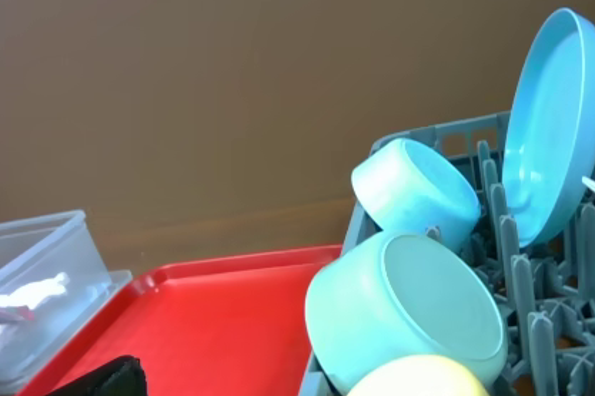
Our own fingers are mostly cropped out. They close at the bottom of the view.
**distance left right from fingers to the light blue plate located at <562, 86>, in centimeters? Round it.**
16 centimeters right

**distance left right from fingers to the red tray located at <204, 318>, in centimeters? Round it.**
16 centimeters left

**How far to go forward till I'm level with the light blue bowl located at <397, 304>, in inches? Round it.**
4 inches

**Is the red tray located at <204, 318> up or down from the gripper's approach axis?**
down

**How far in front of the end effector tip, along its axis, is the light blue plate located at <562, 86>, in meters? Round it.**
0.32 meters

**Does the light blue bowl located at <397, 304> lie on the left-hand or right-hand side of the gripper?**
right

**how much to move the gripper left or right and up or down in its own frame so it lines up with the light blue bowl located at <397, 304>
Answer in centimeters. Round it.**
1 centimeter right; 6 centimeters down

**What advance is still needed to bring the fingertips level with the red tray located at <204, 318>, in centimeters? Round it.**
30 centimeters

